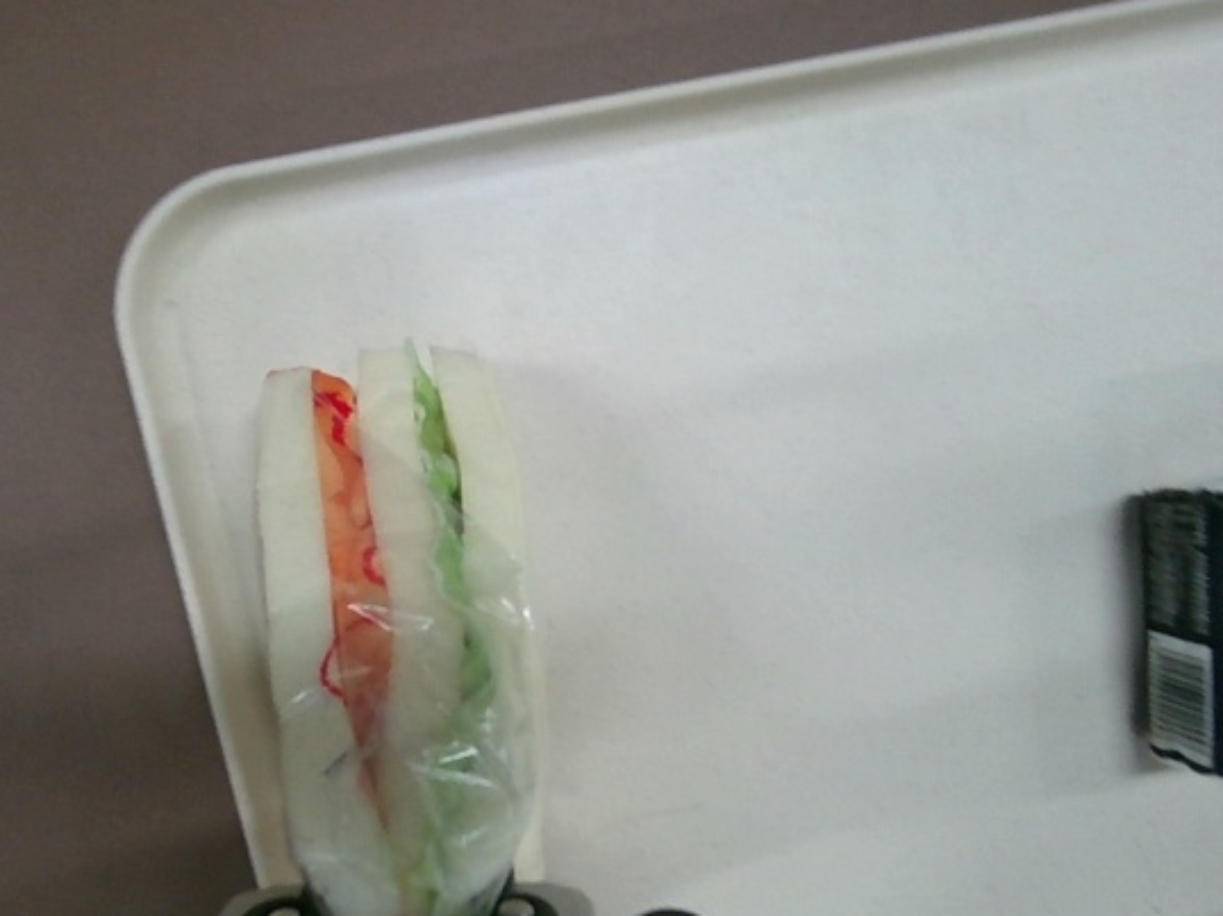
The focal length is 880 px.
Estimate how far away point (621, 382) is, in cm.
22.4
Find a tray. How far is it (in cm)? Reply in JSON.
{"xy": [828, 396], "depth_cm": 22.8}
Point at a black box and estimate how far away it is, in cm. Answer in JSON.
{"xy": [1196, 630], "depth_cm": 21.5}
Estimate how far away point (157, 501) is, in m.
0.220
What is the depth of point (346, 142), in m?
0.216
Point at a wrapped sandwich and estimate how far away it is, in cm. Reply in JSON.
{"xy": [394, 644], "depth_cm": 13.1}
